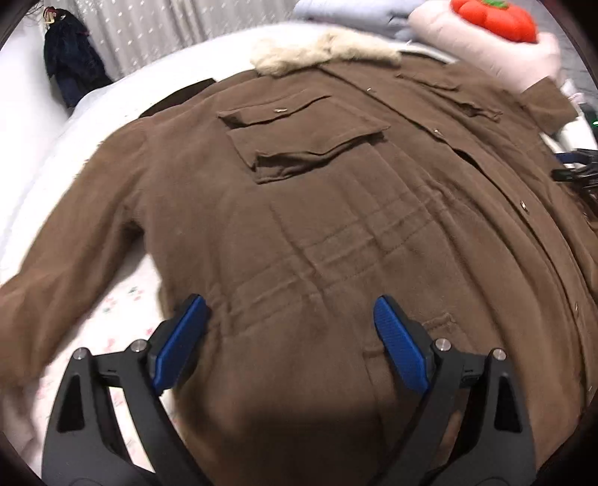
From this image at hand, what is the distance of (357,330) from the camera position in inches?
4.32

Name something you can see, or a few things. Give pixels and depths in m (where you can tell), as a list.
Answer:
- red pumpkin-shaped cushion (493,18)
- pale curtain (168,33)
- dark garment (71,63)
- pale pink pillow (482,49)
- large brown coat (336,209): 0.150 m

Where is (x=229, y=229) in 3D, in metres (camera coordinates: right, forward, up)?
(-0.041, 0.150, 0.006)

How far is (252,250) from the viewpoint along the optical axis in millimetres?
139

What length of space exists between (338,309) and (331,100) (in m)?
0.224

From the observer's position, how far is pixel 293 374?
0.329 feet

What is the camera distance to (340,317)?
0.114 meters

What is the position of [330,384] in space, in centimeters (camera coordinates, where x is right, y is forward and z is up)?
(2.0, 9.5, -7.2)

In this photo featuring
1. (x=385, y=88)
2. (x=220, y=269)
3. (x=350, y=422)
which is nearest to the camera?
(x=350, y=422)

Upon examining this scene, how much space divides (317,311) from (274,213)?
0.071 m

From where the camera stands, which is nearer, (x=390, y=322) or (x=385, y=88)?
(x=390, y=322)

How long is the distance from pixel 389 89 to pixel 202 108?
247 millimetres

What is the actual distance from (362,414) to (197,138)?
272 mm

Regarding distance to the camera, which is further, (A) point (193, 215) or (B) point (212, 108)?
(B) point (212, 108)

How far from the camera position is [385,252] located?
0.130 metres

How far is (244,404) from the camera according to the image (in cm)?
9.2

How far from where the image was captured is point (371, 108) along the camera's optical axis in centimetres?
22.0

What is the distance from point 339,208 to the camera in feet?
0.492
